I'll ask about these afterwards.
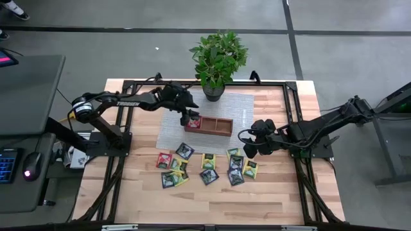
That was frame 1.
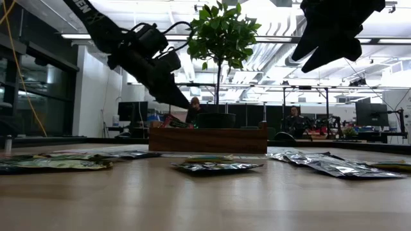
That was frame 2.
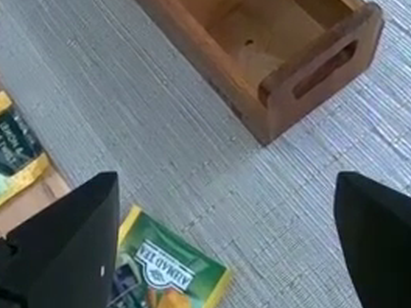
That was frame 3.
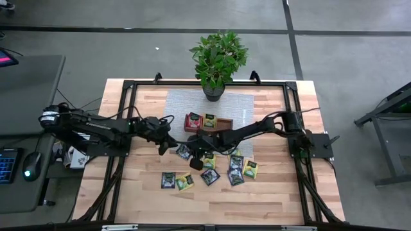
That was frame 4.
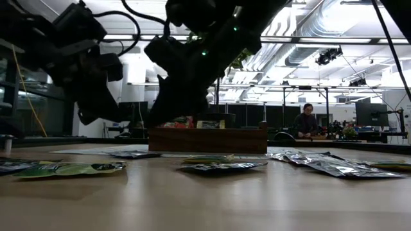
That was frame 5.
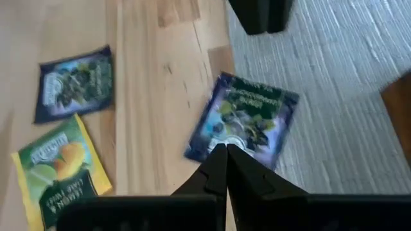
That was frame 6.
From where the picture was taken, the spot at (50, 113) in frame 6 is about 0.184 m away.
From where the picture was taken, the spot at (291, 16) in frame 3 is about 0.290 m away.
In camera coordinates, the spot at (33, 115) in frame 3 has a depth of 0.305 m.
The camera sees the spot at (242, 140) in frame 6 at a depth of 0.152 m.
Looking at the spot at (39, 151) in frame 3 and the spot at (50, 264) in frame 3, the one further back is the spot at (39, 151) in frame 3.
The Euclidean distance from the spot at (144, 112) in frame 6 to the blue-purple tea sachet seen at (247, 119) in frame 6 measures 0.085 m.
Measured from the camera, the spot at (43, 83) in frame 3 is 0.312 m away.
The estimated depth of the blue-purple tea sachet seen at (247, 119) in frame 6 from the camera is 0.157 m.
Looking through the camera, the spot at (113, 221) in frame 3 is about 0.097 m away.
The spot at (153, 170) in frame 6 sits 0.155 m from the camera.
